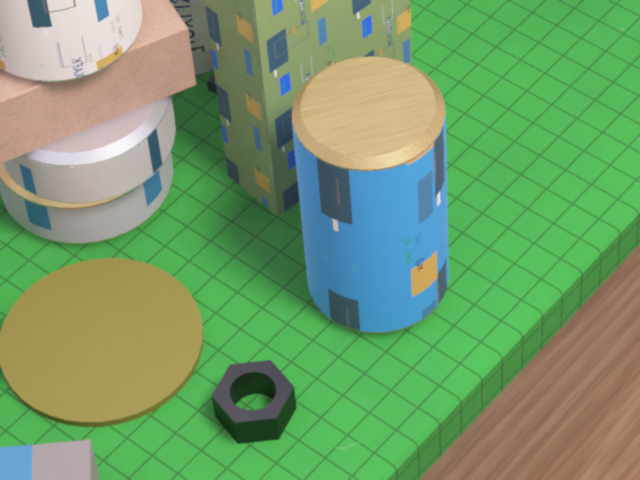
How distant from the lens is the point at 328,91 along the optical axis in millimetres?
965

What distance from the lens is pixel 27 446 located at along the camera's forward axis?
0.97 metres

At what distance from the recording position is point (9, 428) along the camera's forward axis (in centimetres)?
101.1

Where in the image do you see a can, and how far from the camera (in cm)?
[373,192], 95.2 cm

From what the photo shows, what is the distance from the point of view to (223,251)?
107.0 centimetres

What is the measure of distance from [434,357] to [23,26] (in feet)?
0.78

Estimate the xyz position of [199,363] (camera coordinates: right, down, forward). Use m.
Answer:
(-0.055, 0.057, 1.029)

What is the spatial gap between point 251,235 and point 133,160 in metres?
0.08

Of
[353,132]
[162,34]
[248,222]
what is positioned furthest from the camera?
[248,222]

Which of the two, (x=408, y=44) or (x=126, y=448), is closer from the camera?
(x=126, y=448)

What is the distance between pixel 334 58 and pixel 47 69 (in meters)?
0.14

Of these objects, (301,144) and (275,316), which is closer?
(301,144)

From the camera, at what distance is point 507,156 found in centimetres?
109.8

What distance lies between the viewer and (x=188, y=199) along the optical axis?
1092mm

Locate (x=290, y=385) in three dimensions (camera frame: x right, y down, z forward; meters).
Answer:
(-0.013, 0.065, 0.997)

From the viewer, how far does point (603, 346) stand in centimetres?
190.1

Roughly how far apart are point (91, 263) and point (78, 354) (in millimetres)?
54

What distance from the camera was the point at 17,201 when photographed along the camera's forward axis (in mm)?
1065
